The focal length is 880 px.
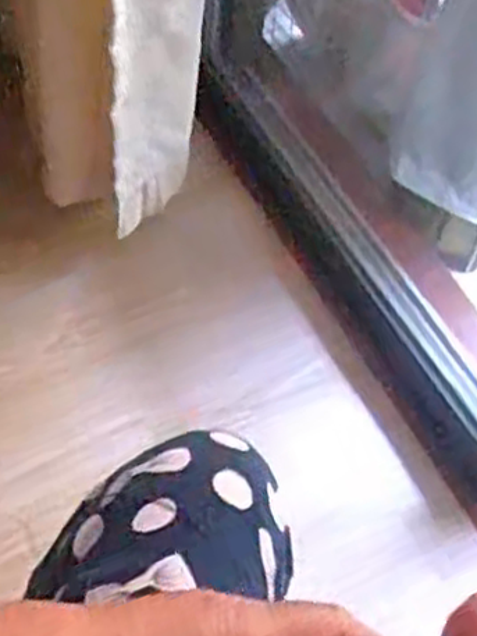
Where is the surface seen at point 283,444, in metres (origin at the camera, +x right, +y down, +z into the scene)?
(0.050, 0.142, 1.048)

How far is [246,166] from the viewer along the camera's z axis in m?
1.165

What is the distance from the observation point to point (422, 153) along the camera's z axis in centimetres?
121.6

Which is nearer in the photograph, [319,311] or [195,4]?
[195,4]

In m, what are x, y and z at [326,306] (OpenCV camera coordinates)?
(0.111, -0.016, 1.136)

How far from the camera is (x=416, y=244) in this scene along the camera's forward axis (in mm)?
1271

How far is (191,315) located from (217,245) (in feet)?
0.326

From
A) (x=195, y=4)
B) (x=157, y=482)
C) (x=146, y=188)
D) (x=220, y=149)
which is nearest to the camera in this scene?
(x=157, y=482)

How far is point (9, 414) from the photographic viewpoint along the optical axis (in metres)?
1.067

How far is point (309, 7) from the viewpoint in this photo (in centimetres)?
130.1

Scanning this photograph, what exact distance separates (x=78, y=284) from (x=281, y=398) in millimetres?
298

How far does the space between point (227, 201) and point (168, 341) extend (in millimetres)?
204

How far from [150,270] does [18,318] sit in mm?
180

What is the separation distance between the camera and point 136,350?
1.125 meters

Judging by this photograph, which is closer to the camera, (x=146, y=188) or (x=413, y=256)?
(x=146, y=188)

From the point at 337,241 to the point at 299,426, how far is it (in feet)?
0.819

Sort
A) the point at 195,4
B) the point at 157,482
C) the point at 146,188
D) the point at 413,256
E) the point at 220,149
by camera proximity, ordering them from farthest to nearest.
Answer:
1. the point at 413,256
2. the point at 220,149
3. the point at 146,188
4. the point at 195,4
5. the point at 157,482

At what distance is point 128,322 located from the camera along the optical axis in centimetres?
113.8

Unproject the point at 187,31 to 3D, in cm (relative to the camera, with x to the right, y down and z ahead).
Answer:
(-5.4, -30.5, 90.4)

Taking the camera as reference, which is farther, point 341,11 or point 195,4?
point 341,11

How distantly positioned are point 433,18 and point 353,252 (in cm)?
31.7

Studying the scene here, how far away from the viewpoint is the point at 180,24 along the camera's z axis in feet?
2.899

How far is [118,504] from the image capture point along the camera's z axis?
52.4cm
